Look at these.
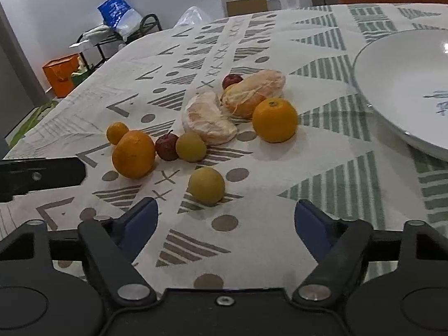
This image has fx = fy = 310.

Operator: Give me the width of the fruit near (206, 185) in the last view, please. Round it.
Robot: 1 inch
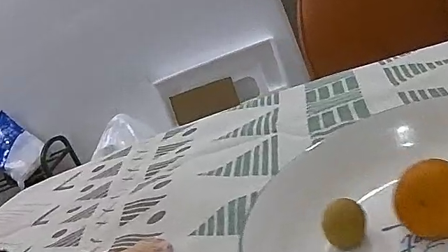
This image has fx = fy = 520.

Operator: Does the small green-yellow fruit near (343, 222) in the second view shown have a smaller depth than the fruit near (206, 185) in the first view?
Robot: no
